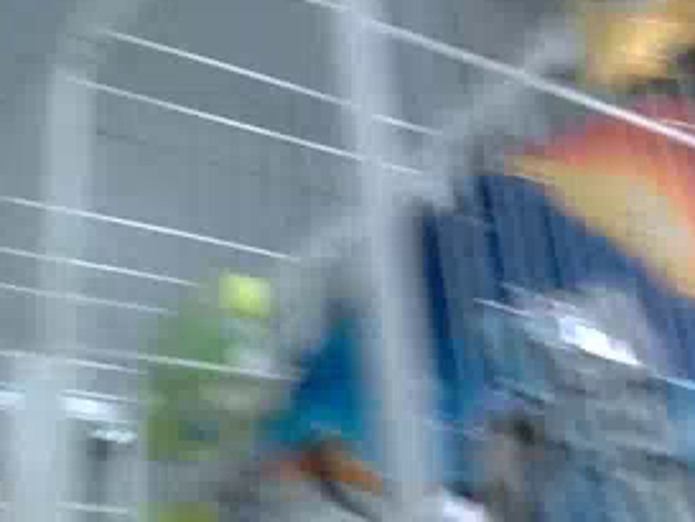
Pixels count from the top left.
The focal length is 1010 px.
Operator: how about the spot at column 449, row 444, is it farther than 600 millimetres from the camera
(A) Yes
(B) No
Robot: B
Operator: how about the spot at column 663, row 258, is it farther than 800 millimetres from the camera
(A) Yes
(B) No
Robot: B
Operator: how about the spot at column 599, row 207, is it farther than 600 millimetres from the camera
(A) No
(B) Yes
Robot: A
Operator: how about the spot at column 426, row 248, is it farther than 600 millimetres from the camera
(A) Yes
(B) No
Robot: B
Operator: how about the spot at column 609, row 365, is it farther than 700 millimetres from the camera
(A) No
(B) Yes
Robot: A
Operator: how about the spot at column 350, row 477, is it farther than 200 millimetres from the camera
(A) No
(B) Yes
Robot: B
